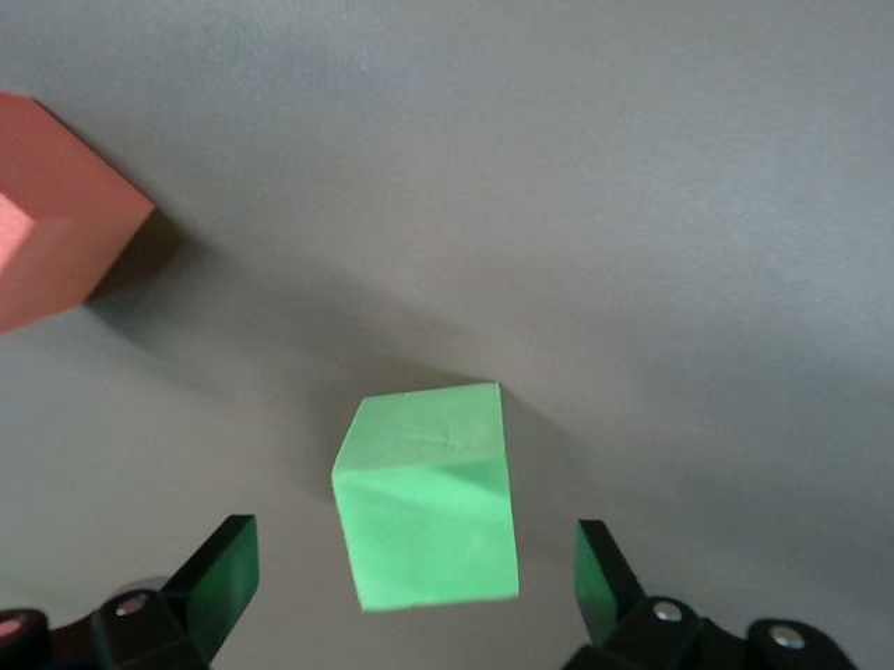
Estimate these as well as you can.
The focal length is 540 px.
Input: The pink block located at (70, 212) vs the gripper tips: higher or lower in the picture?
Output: higher
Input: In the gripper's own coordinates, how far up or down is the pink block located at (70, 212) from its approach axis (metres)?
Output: 0.102 m up
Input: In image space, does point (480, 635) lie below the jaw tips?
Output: yes
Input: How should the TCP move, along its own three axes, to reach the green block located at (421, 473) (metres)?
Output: 0.001 m right, then 0.020 m up, then 0.007 m forward
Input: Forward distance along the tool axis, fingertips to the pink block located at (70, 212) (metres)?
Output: 0.016 m
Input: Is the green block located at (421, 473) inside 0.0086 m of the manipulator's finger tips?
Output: no
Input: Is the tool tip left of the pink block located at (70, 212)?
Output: no
